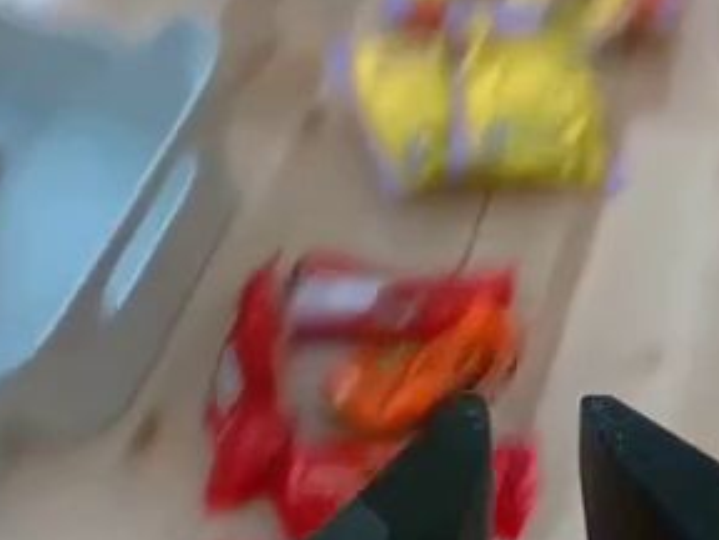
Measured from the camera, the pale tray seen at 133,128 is 0.343 meters away.
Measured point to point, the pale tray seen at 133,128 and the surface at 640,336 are 0.218 meters apart.
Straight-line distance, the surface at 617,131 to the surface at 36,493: 0.262 meters.
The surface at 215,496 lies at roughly 0.272 meters from the camera.
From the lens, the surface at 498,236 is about 0.318 meters away.
